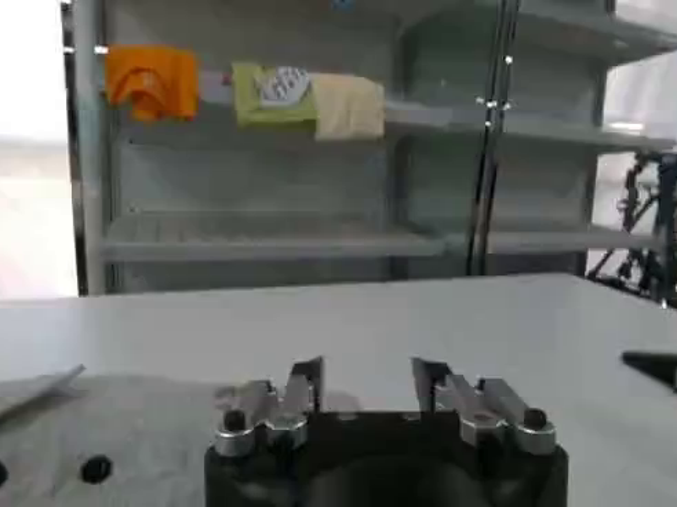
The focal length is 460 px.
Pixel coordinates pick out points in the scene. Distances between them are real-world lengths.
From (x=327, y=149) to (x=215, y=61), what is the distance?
16.95 inches

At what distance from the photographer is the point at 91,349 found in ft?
1.30

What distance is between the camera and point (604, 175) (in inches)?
78.55

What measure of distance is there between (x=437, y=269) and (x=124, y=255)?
2.853ft

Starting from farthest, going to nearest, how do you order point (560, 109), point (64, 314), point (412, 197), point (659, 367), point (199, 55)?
point (560, 109) → point (412, 197) → point (199, 55) → point (64, 314) → point (659, 367)

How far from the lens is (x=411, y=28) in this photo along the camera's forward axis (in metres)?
1.51

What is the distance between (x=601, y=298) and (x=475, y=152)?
642 millimetres

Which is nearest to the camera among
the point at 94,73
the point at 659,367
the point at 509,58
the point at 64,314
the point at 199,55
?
the point at 659,367

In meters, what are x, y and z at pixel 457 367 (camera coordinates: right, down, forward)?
(0.108, 0.103, 0.411)

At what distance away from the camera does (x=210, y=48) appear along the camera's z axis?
1355 millimetres

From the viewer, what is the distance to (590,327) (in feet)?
1.77

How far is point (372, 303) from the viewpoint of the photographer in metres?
0.57

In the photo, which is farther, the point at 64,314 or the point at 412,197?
the point at 412,197

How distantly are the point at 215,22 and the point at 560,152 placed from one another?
1.41 meters

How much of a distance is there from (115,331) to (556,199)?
189.6 centimetres

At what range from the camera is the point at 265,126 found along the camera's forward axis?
106.4cm

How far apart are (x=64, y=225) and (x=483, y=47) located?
137.4cm

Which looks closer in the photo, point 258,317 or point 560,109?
point 258,317

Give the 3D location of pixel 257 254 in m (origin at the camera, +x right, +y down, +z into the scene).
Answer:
(-0.197, 0.002, 1.108)

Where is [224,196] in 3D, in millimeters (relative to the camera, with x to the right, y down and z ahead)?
(-361, -180, 1440)

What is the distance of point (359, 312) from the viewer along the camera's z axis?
535 millimetres

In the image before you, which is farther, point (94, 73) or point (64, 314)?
point (94, 73)

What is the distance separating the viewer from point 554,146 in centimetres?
186.9
